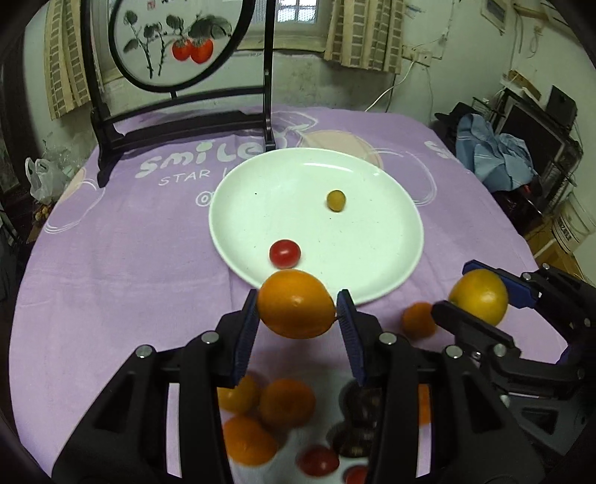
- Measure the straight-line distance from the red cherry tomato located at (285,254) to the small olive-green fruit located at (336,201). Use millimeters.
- About 107 millimeters apart.
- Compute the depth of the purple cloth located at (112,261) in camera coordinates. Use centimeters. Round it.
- It's 22 centimeters away.
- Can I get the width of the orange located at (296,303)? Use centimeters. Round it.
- Looks like 3 centimeters.
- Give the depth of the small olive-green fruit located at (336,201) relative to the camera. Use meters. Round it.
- Depth: 0.28 meters.
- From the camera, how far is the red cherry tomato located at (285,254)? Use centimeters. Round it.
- It's about 22 centimeters away.
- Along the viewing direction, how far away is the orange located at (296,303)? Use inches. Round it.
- It's about 4 inches away.
